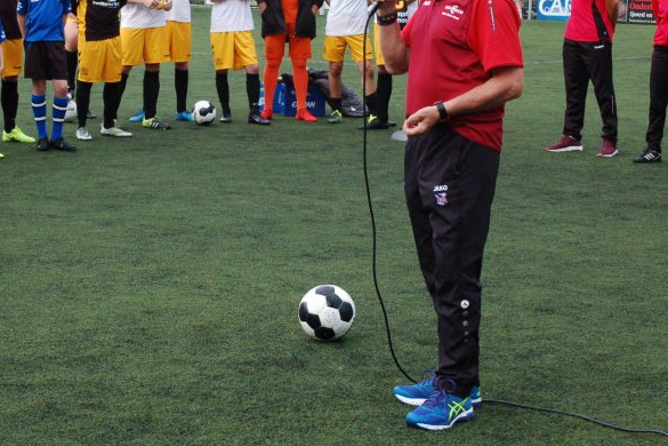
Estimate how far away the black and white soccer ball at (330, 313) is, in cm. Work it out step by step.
Edge pixels: (298, 313), (355, 313)
Real size ≈ 25.0 cm
Size in pixels = 355 − 298 = 57 px
Focal length ≈ 1160 px
Depth = focal length × real size ÷ size in pixels = 1160 × 25.0 ÷ 57 = 508.8 cm
